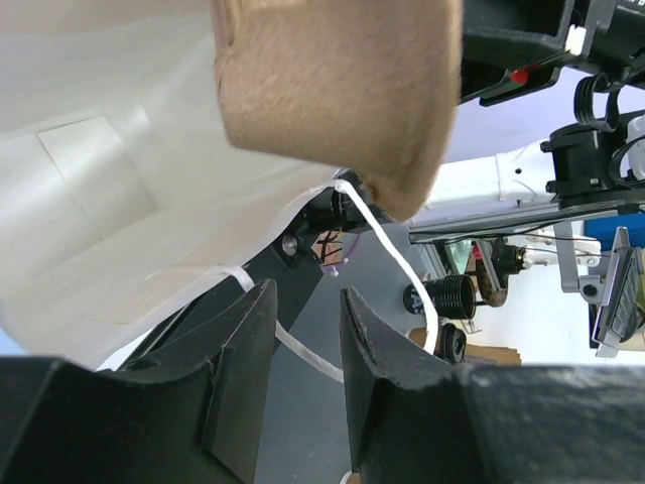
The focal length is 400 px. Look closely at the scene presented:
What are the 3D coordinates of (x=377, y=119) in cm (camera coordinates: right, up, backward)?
(1.0, 2.2, -6.7)

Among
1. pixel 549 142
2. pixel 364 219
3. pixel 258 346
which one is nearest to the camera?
pixel 258 346

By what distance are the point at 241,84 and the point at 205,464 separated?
70 mm

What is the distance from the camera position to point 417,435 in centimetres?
4.5

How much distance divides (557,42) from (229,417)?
14.7 centimetres

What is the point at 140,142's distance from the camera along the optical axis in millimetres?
441

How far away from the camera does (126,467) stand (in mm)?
47

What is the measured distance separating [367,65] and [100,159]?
0.42 meters

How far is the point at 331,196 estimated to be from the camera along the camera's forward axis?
0.57 meters

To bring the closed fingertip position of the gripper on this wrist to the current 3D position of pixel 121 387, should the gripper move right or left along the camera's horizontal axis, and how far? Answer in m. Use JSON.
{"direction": "left", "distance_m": 0.016}

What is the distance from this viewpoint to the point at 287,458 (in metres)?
0.53

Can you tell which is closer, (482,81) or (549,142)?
(482,81)

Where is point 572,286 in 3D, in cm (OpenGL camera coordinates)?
(49.9, -8.0, -77.5)

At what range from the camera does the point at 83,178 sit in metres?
0.39

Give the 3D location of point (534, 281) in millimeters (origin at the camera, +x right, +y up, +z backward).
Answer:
(887, -146, -1628)

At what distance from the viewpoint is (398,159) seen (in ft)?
0.23

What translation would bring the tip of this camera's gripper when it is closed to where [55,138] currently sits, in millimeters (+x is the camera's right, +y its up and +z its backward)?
(-244, 119, -219)

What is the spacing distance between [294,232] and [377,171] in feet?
1.67

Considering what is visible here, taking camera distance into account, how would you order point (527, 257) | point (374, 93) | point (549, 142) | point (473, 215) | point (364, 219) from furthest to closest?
1. point (527, 257)
2. point (473, 215)
3. point (364, 219)
4. point (549, 142)
5. point (374, 93)

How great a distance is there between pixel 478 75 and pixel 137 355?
38.1cm

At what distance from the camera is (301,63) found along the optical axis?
69mm

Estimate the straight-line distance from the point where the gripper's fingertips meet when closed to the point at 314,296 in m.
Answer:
0.47

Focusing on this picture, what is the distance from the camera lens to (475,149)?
29.76 inches

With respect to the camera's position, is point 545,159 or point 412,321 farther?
point 412,321

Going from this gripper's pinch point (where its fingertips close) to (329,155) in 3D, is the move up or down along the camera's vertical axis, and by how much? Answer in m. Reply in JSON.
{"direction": "up", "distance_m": 0.034}

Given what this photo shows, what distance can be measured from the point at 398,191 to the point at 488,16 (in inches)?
3.70

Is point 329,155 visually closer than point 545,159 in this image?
Yes
